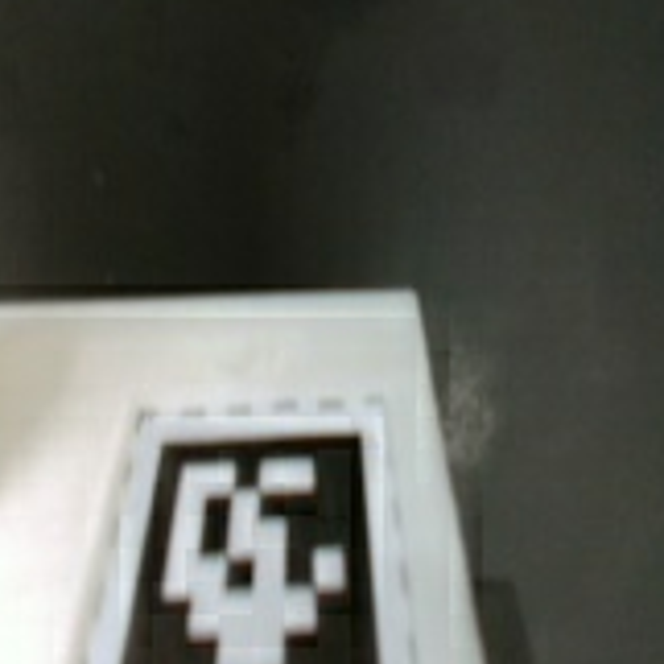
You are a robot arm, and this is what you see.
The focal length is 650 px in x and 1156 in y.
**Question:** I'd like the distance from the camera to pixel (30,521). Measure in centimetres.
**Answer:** The camera is 7.1 cm from pixel (30,521).

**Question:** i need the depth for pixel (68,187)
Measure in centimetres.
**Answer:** That's 12.6 cm.

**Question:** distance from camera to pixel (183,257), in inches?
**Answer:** Close to 5.1 in.

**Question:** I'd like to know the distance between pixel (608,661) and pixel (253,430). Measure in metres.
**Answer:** Roughly 0.117 m in a straight line.

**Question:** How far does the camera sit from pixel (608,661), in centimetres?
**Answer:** Depth: 16.0 cm.

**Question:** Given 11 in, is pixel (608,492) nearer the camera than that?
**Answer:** Yes

